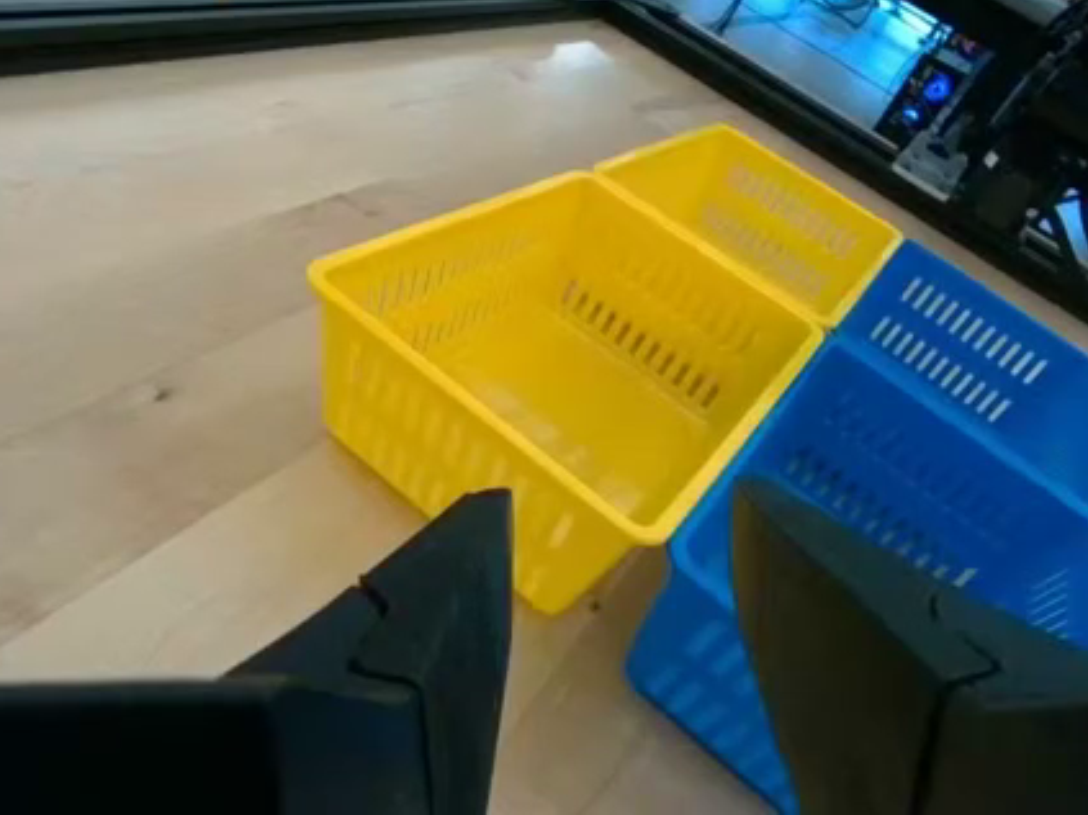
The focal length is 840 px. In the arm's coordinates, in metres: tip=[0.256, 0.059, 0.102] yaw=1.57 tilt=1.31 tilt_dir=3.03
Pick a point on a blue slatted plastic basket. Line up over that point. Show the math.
Blue slatted plastic basket: at (929, 433)
Spot straight below the gripper: below the picture
Gap right in the picture ≈ 0.160 m
Gap up in the picture ≈ 0.143 m
Picture right, in the arm's axes = (cos(yaw), sin(yaw)) = (cos(1.57), sin(1.57)) = (0.001, 1.000)
Picture up, in the arm's axes = (-sin(yaw), cos(yaw)) = (-1.000, 0.001)
Move = gap right * picture right + gap up * picture up = 0.160 * (0.001, 1.000) + 0.143 * (-1.000, 0.001) = (-0.143, 0.160) m
New position = tip + move = (0.256, 0.059) + (-0.143, 0.160) = (0.113, 0.219) m
Length of the move = sqrt((-0.143)^2 + 0.160^2) = 0.215 m
Lined up already (within 0.02 m)? 0.215 >= 0.02, so no
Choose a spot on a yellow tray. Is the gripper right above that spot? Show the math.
Yellow tray: at (564, 361)
Spot straight below the gripper: below the picture
Gap right in the picture ≈ 0.042 m
Gap up in the picture ≈ 0.182 m
Picture right, in the arm's axes = (cos(yaw), sin(yaw)) = (cos(1.57), sin(1.57)) = (0.001, 1.000)
Picture up, in the arm's axes = (-sin(yaw), cos(yaw)) = (-1.000, 0.001)
Move = gap right * picture right + gap up * picture up = 0.042 * (0.001, 1.000) + 0.182 * (-1.000, 0.001) = (-0.182, 0.042) m
New position = tip + move = (0.256, 0.059) + (-0.182, 0.042) = (0.074, 0.101) m
Length of the move = sqrt((-0.182)^2 + 0.042^2) = 0.187 m
Lined up (within 0.02 m)? 0.187 >= 0.02, so no
